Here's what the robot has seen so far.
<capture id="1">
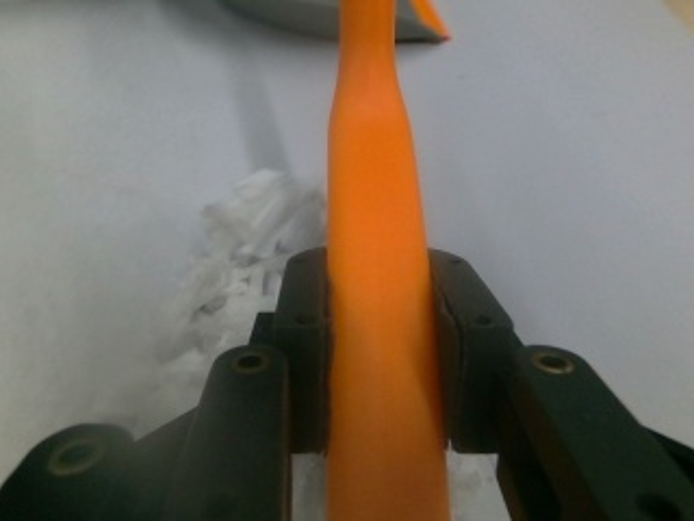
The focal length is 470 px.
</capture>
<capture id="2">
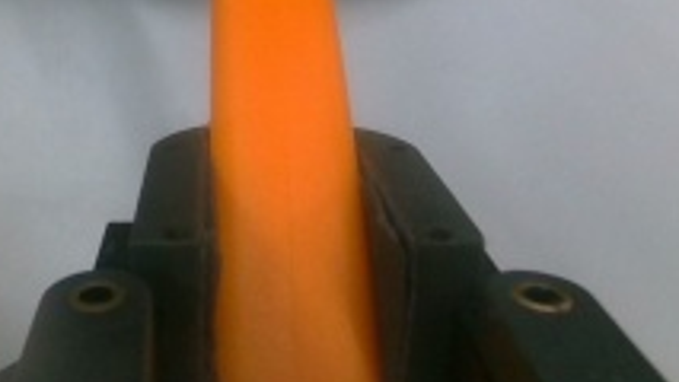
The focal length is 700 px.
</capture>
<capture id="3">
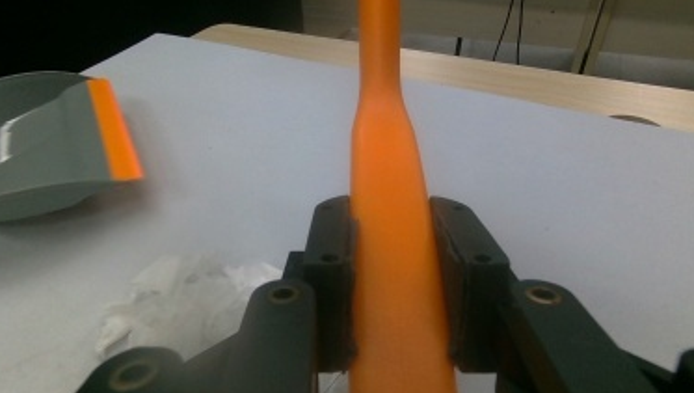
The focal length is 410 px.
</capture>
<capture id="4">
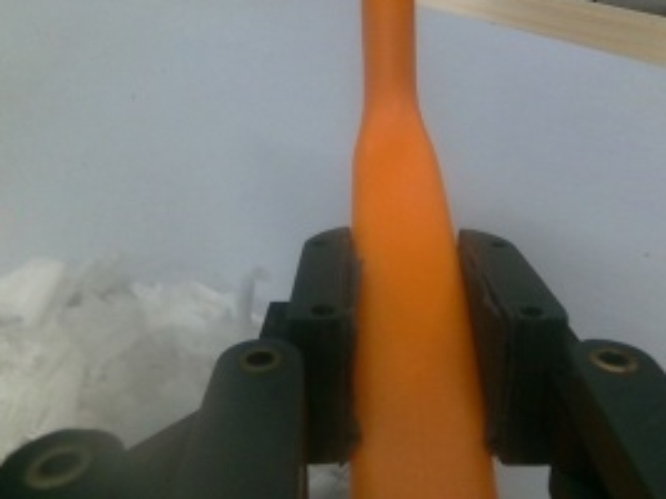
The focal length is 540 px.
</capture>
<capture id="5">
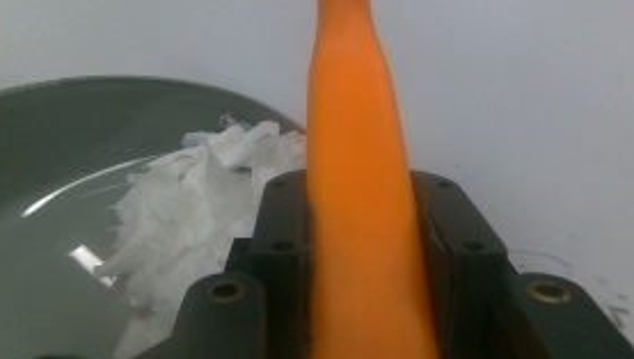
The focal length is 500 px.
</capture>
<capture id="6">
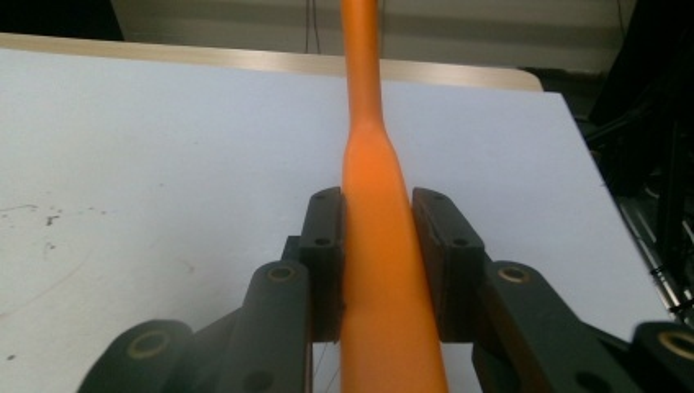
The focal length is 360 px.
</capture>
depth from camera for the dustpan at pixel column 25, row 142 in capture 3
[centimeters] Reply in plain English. Somewhere near 36.2 centimetres.
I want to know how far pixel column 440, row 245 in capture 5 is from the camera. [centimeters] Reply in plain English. I'd say 8.1 centimetres.
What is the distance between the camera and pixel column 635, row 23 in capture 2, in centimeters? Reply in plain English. Pixel column 635, row 23 in capture 2 sits about 27.8 centimetres away.
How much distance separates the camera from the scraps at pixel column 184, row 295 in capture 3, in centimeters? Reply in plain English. It's about 21.7 centimetres away.
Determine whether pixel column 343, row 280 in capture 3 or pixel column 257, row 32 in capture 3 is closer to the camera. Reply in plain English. Pixel column 343, row 280 in capture 3, it seems.
